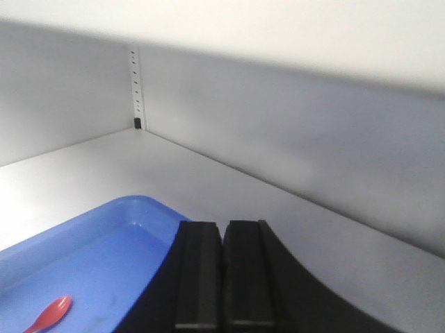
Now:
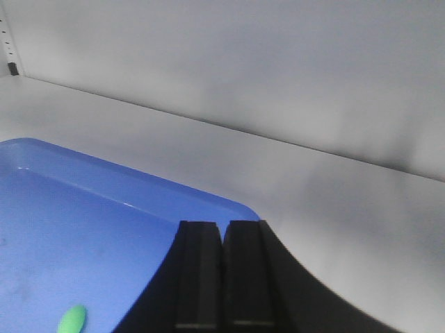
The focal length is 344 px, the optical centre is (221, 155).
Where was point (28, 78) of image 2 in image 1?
[148, 132]
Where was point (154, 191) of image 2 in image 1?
hidden
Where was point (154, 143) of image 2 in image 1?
[257, 217]
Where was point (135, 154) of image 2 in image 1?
hidden
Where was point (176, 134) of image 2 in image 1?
[280, 211]
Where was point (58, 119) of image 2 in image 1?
[170, 177]
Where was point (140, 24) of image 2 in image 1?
[259, 99]
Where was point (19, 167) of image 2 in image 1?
[134, 223]
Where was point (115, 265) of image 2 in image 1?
out of view
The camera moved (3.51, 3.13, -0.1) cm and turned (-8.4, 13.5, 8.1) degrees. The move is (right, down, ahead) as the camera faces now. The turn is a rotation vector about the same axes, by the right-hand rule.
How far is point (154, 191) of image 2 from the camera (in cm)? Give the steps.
Same point in image 1: hidden, so can't triangulate
Estimated depth: about 33.5 cm
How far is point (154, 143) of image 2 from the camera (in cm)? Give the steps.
Same point in image 1: (257, 217)
Lens distortion: small
Without the rotation = (257, 217) rotated by (8.4, -13.5, -8.1) degrees = (180, 166)
Disparity in x = 180 - 154 = 26 px
Pixels from centre = 180 - 221 = -41 px
Depth = (focal length * move right - pixels from centre * move ahead) / disparity = (344 * 3.51 - (-41) * (-0.1)) / 26 = (1207.44 - 4.1) / 26 = 1203.34 / 26 = 46.3 cm
